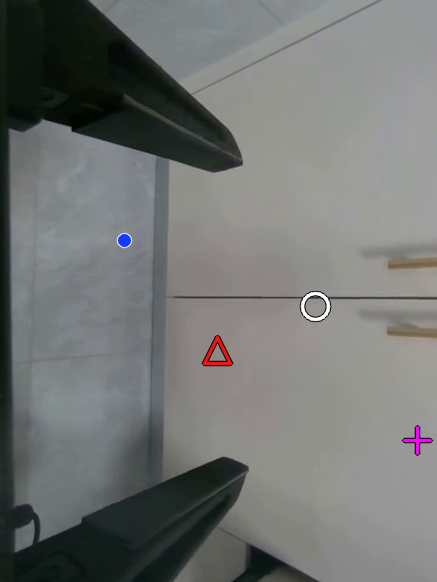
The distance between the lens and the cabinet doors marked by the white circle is 608 mm.
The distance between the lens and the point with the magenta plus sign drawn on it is 498 mm.
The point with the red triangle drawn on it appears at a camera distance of 756 mm.
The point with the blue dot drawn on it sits 931 mm from the camera.
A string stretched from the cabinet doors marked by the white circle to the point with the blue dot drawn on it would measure 511 mm.
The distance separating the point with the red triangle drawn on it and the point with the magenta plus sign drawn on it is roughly 369 mm.
